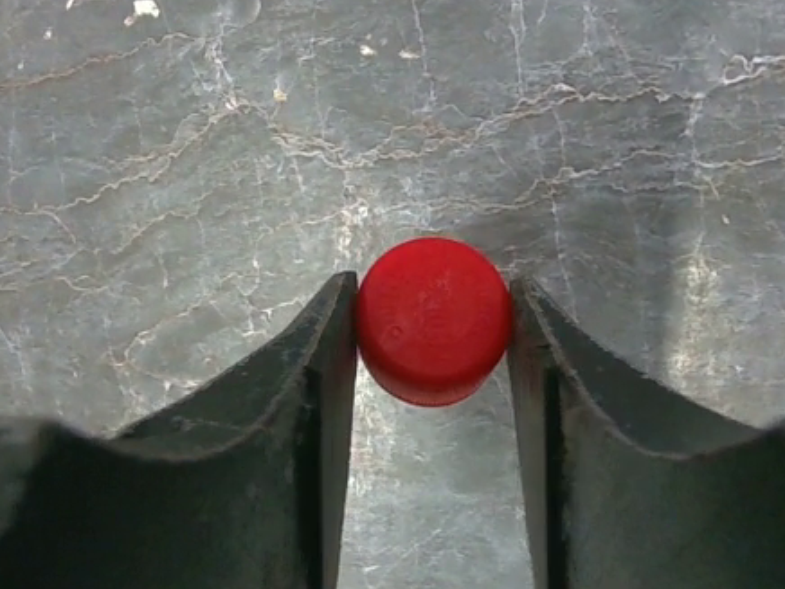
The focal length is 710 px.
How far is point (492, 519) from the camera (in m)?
0.172
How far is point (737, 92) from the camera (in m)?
0.155
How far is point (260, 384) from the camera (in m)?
0.090
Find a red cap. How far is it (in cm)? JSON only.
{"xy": [433, 307], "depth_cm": 14.0}
